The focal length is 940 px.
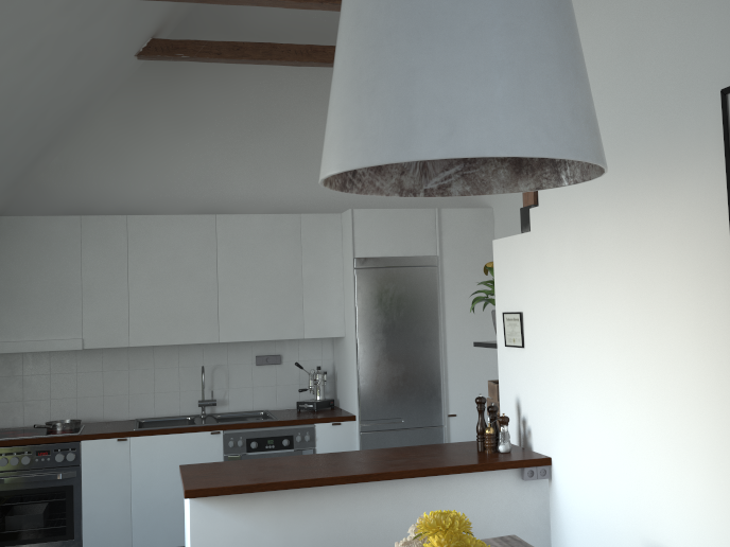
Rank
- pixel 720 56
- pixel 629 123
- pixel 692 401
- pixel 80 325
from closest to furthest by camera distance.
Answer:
pixel 720 56, pixel 692 401, pixel 629 123, pixel 80 325

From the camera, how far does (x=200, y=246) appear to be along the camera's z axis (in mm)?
6700

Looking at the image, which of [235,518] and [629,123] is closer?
[629,123]

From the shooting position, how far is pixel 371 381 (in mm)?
6598

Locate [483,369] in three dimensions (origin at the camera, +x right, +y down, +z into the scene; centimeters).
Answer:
(86, 70, 682)

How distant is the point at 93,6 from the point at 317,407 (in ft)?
10.8

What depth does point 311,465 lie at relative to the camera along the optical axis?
452 cm

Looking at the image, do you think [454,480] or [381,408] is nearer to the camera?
[454,480]

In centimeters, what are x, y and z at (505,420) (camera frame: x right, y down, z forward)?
(70, 73, 468)

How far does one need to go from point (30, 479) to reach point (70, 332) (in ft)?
3.25

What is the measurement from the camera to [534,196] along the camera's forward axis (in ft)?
15.2

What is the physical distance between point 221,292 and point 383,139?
191 inches

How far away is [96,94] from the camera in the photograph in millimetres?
6574

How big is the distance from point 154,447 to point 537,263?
3.07 meters

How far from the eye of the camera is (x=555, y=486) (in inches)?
173

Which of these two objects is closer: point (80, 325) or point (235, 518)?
point (235, 518)

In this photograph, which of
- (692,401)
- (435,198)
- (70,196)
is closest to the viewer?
(692,401)

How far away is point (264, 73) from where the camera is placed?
7.32 meters

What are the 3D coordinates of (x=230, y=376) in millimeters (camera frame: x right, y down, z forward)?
(-1000, 773, 7159)

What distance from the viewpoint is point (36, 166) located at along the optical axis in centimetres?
666

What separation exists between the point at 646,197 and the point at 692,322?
21.2 inches

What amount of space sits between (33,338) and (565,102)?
5202mm

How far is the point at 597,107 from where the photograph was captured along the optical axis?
3847mm
